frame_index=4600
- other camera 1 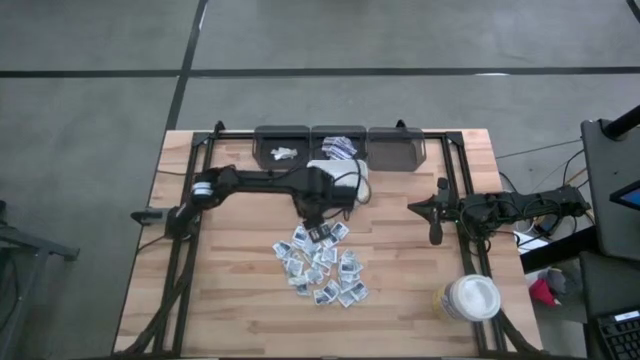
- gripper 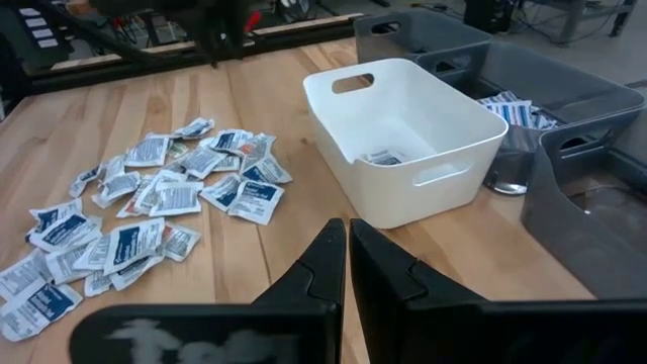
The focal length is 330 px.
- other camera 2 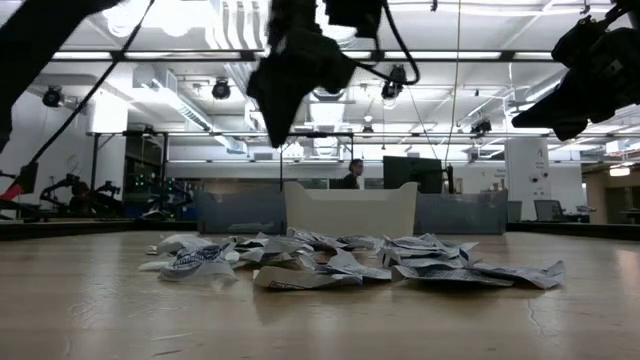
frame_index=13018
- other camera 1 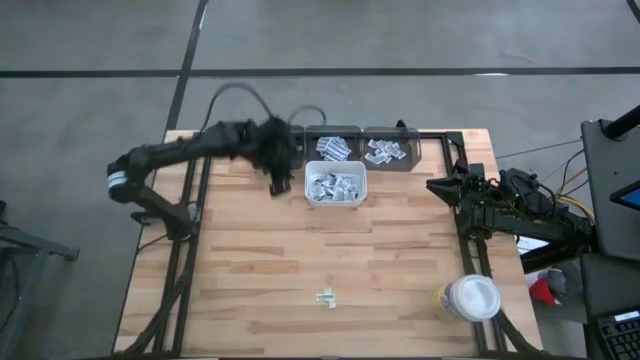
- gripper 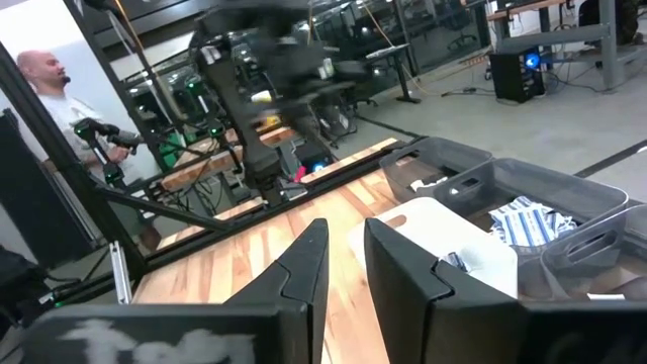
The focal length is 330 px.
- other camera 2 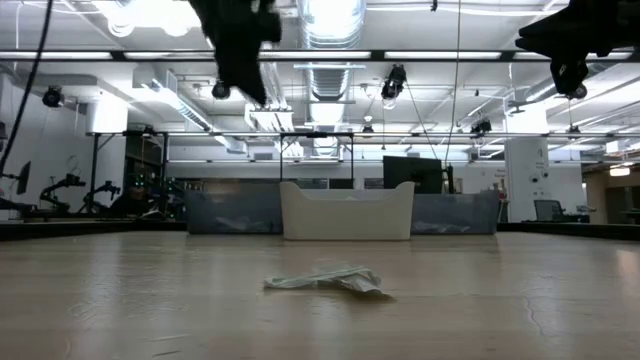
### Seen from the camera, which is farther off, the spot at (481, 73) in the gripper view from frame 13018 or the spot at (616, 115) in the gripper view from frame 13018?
My answer is the spot at (481, 73) in the gripper view from frame 13018.

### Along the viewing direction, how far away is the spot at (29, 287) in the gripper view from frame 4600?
277 millimeters.

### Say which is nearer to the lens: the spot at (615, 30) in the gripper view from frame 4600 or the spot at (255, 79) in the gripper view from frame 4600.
Should be the spot at (255, 79) in the gripper view from frame 4600.

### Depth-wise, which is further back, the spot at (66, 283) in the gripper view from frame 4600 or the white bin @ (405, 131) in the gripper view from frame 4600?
The white bin @ (405, 131) in the gripper view from frame 4600 is deeper.

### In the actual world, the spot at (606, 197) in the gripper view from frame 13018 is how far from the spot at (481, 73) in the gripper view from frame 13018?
approx 4624 millimeters

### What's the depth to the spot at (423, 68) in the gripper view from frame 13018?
It's 4766 millimeters away.

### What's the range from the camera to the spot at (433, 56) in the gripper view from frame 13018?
Somewhere near 4744 millimeters.

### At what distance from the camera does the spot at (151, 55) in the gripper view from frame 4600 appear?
Close to 684 millimeters.

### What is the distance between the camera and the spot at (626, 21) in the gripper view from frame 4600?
Approximately 2913 millimeters.

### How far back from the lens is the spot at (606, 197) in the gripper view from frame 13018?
I'd say 365 millimeters.

